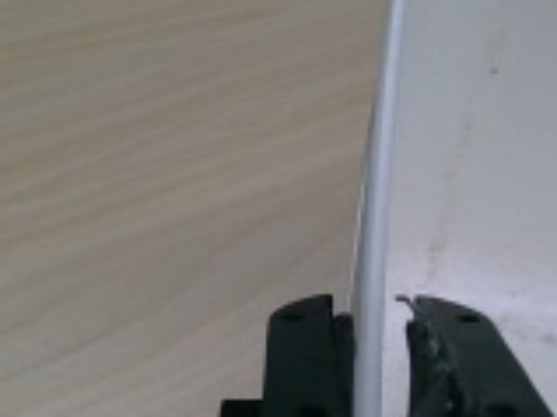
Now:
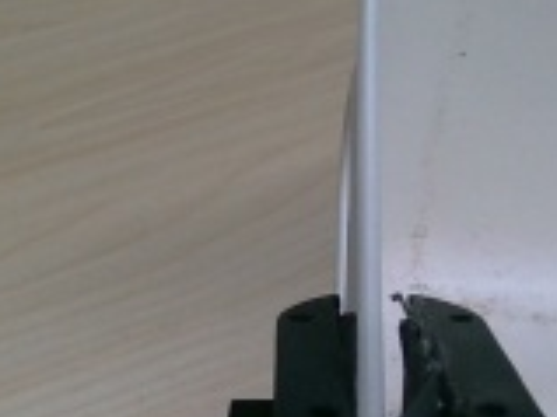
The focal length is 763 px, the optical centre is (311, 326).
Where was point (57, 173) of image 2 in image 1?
[21, 256]
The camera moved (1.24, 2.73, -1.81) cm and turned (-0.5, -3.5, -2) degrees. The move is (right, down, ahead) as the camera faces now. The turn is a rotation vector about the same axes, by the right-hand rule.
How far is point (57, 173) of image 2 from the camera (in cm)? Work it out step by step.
Same point in image 1: (21, 256)
Lens distortion: small
Corrected for the turn = (21, 256) rotated by (0.5, 3.5, 2) degrees = (76, 242)
Shift in y = 242 - 173 = 69 px
Pixels from centre = 242 - 326 = -84 px
Depth = (focal length * move down - pixels from centre * move ahead) / shift = (763 * 2.73 - (-84) * (-1.81)) / 69 = (2082.99 - 152.04) / 69 = 1930.95 / 69 = 28.0 cm
